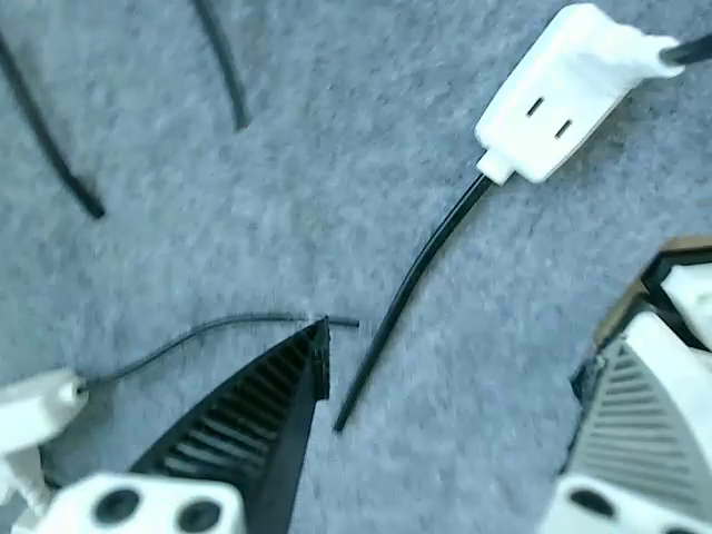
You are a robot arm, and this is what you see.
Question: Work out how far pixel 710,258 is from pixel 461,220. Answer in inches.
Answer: 3.6

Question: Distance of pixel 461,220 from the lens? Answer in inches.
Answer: 7.4

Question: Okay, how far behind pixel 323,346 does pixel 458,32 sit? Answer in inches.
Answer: 1.7

